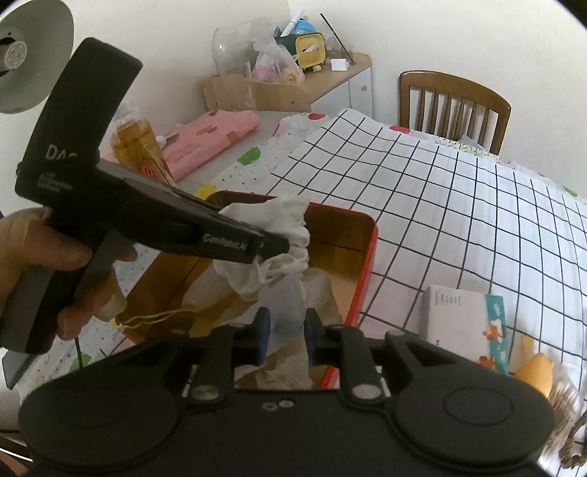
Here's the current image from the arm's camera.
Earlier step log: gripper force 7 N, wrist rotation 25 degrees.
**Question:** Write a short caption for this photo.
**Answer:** Using a power tool at a table

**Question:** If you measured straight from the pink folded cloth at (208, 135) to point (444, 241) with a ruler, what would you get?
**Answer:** Around 49.4 centimetres.

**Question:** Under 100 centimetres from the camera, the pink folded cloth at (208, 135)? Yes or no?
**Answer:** Yes.

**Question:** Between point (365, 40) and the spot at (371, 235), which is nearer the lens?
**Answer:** The spot at (371, 235).

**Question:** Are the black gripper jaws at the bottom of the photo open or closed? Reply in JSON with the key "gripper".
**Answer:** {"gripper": "open"}

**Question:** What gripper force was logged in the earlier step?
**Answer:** The logged gripper force was 7 N.

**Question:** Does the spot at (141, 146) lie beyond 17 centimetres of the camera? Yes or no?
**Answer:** Yes.

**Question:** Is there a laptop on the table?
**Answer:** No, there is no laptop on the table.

